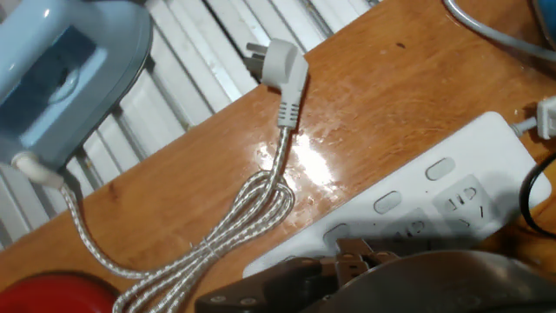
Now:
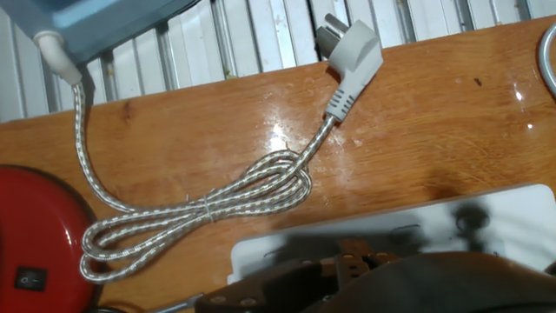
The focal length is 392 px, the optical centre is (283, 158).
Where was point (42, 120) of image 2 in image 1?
[45, 227]
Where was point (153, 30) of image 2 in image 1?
[110, 116]
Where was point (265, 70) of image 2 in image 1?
[217, 111]
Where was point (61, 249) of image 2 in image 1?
out of view
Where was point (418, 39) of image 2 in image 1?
[334, 31]
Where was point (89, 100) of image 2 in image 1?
[78, 195]
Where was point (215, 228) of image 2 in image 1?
[226, 262]
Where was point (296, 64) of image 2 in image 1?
[242, 94]
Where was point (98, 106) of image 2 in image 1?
[88, 197]
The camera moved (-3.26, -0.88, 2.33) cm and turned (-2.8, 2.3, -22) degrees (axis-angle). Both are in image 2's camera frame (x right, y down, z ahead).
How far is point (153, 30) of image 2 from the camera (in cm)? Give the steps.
Same point in image 1: (110, 116)
Lens distortion: small
With the camera's turn undone = (110, 116) rotated by (2.8, -2.3, 22) degrees = (122, 29)
Shift in x = 122 − 153 = -31 px
Pixels from centre = 122 − 283 = -161 px
Depth = (focal length × move right − pixels from centre × move ahead) ÷ shift = (392 × (-3.26) − (-161) × 2.33) ÷ (-31) = (-1277.92 − (-375.13)) ÷ (-31) = -902.79 ÷ (-31) = 29.1 cm
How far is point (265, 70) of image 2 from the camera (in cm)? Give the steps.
Same point in image 1: (217, 111)
Lens distortion: small
With the camera's turn undone = (217, 111) rotated by (2.8, -2.3, 22) degrees = (227, 67)
Shift in x = 227 − 265 = -38 px
Pixels from centre = 227 − 283 = -56 px
Depth = (focal length × move right − pixels from centre × move ahead) ÷ shift = (392 × (-3.26) − (-56) × 2.33) ÷ (-38) = (-1277.92 − (-130.48)) ÷ (-38) = -1147.44 ÷ (-38) = 30.2 cm
